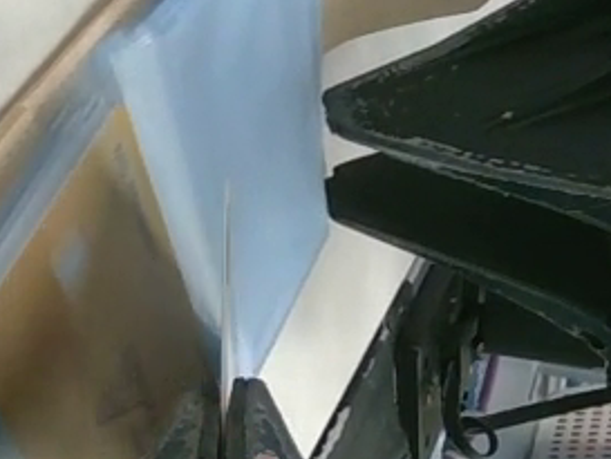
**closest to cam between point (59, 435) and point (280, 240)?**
point (59, 435)

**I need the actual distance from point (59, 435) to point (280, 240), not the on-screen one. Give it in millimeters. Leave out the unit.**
94

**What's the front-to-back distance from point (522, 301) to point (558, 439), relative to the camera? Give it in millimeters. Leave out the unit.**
546

